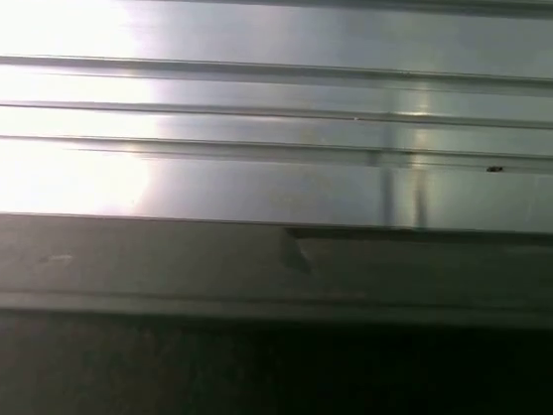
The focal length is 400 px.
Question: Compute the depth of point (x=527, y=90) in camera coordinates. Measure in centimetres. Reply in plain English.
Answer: In this image, the depth of point (x=527, y=90) is roughly 20.9 centimetres.

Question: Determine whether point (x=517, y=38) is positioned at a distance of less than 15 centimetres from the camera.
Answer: No.

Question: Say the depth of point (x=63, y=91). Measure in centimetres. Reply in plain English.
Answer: The distance between the lens and point (x=63, y=91) is 20.4 centimetres.

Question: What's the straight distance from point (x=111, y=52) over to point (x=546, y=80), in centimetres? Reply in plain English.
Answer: The 3D distance between point (x=111, y=52) and point (x=546, y=80) comes to 22.6 centimetres.

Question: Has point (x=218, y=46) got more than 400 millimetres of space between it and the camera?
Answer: No.

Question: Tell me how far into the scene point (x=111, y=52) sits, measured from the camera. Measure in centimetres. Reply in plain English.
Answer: Point (x=111, y=52) sits 20.2 centimetres from the camera.

